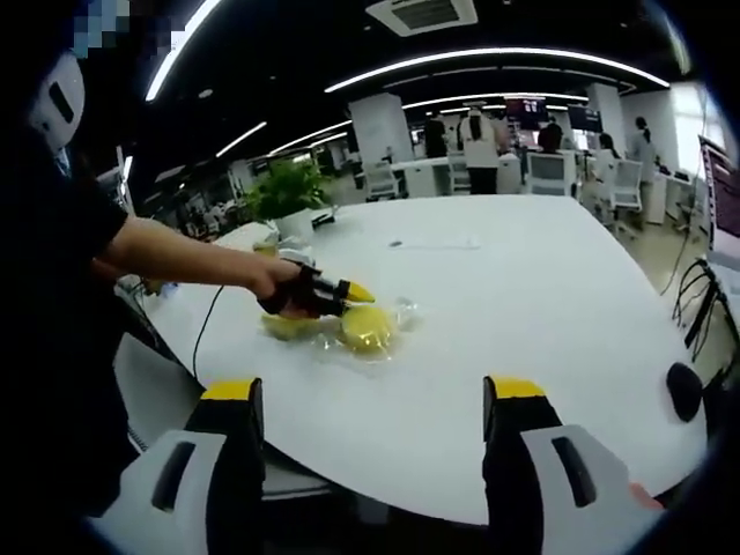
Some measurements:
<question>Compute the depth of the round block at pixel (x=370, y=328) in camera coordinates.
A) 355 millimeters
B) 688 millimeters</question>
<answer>A) 355 millimeters</answer>
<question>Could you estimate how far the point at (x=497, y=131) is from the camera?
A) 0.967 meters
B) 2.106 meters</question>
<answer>B) 2.106 meters</answer>
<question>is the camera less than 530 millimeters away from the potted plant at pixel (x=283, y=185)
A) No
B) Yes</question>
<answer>A) No</answer>
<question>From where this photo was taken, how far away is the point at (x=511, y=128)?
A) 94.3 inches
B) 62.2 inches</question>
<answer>A) 94.3 inches</answer>
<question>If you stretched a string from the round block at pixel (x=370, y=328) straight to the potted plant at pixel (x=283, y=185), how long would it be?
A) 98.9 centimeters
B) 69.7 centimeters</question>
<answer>B) 69.7 centimeters</answer>
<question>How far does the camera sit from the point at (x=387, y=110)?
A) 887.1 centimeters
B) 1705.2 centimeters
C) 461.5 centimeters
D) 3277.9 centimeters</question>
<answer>C) 461.5 centimeters</answer>
